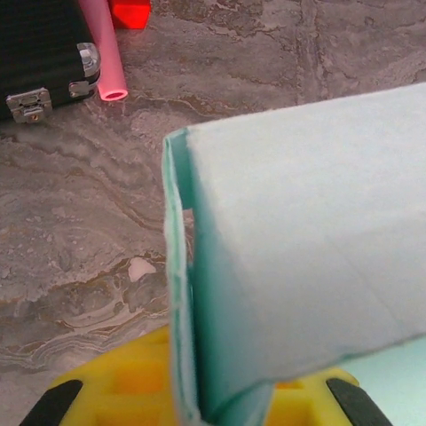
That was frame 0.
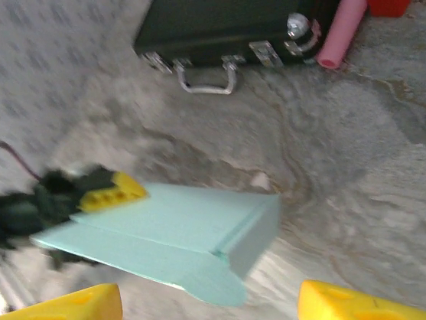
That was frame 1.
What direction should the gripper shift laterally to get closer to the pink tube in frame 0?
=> Left
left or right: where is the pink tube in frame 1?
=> Right
